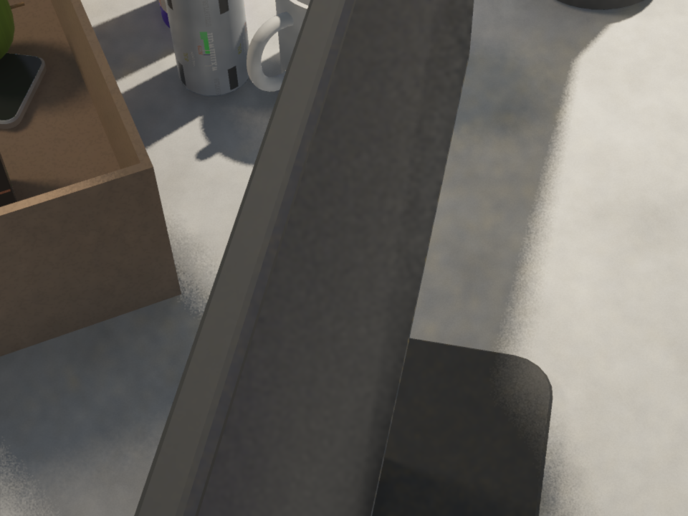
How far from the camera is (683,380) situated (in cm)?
70.5

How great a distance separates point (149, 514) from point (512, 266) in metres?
0.580

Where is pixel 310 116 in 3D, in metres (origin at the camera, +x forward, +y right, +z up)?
(0.256, -0.007, 0.030)

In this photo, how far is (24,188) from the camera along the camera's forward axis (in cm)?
80.3

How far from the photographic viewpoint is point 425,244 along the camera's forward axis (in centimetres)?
62.1

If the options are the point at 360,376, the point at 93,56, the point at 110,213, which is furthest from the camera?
the point at 93,56

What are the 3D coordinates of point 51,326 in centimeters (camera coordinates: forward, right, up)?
(72.3, -17.7, -4.1)

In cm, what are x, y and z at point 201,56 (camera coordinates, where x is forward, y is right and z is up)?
(82.1, -9.8, 13.8)

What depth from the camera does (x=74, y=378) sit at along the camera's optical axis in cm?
71.5

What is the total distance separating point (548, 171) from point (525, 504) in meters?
0.252

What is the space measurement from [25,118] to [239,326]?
665 mm

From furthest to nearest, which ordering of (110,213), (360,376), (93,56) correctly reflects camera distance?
(93,56)
(110,213)
(360,376)

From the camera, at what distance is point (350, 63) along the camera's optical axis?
294 mm

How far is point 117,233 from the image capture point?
685mm

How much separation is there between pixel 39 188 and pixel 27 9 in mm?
185

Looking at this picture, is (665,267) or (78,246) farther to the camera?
(665,267)

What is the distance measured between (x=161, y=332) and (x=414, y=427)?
0.556 ft

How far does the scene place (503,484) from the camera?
656 millimetres

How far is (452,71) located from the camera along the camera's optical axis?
2.044 feet

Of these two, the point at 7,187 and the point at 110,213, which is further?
the point at 7,187

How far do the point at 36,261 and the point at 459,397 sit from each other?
0.832 feet

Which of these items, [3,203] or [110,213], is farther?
[3,203]

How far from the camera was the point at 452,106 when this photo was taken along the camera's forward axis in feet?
2.173
